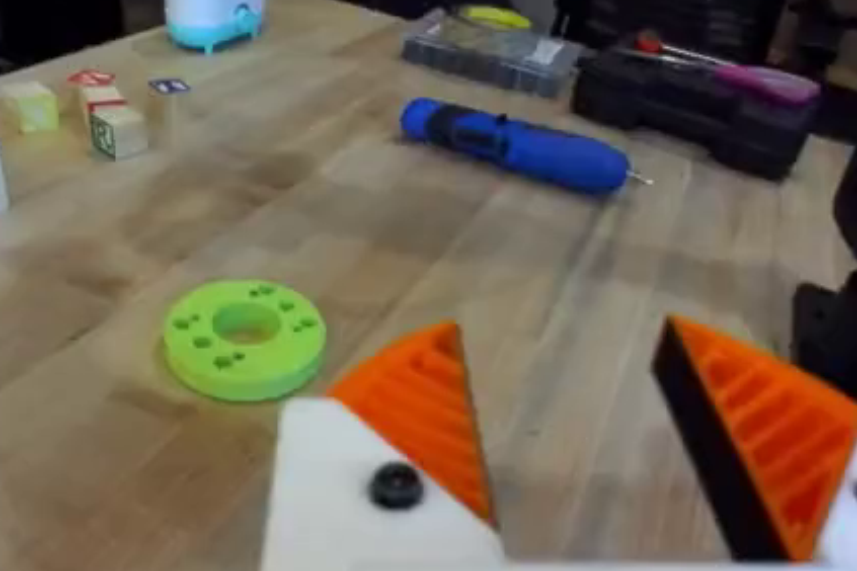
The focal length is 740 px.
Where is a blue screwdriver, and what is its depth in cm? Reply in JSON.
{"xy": [574, 160], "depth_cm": 62.1}
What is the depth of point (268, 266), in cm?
49.2
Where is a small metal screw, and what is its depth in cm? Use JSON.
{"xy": [398, 491], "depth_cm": 10.9}
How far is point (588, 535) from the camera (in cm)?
35.1
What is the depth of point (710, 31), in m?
1.55
